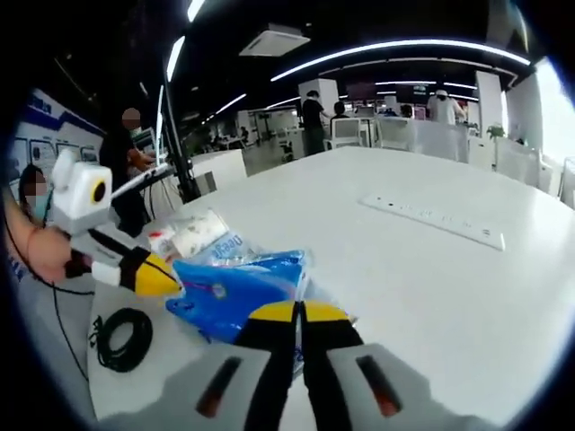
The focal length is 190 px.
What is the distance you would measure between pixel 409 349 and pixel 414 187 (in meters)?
0.380

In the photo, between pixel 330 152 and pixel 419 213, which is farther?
pixel 330 152

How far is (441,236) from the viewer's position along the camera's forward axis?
220mm

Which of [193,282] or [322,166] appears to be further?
[322,166]

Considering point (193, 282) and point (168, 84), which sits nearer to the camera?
point (193, 282)

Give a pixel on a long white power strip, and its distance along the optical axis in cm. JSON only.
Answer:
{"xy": [431, 221], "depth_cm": 25.7}

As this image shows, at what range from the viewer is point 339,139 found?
8.388ft

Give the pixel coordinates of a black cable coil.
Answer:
(125, 337)

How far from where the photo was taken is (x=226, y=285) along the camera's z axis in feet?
0.492

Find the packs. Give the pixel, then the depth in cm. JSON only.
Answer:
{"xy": [239, 283], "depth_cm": 14.8}

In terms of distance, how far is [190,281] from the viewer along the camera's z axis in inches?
6.10

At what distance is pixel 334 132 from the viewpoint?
250.7cm

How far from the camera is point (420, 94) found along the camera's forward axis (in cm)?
194.8

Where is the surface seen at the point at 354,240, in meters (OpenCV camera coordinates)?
(0.084, 0.031, 0.258)

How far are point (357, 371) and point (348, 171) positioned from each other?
1.855ft

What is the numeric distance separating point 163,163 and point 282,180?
1.226 ft

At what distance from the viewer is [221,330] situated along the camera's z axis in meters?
0.127

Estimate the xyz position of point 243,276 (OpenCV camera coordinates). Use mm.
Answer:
(-43, 49, 151)

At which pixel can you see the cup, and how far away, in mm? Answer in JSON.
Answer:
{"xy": [193, 233], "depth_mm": 243}

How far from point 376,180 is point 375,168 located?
0.125 metres

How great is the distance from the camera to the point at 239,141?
509.0cm
